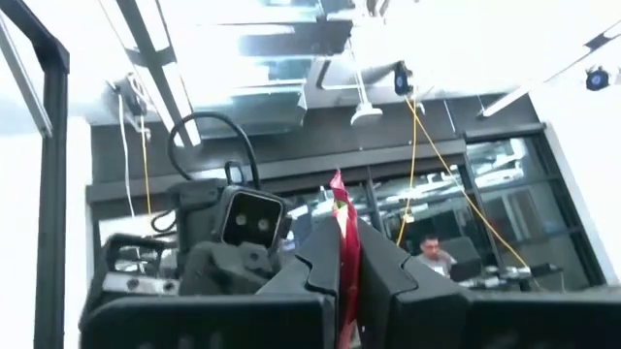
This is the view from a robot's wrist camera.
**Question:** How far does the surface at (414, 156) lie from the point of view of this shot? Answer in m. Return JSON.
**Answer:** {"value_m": 3.99}

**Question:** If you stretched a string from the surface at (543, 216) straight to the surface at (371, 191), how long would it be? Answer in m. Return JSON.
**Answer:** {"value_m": 2.43}

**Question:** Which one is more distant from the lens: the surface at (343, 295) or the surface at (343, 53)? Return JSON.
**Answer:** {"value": "surface at (343, 53)"}

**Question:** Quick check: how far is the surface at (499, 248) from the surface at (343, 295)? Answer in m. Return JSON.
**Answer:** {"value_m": 4.52}

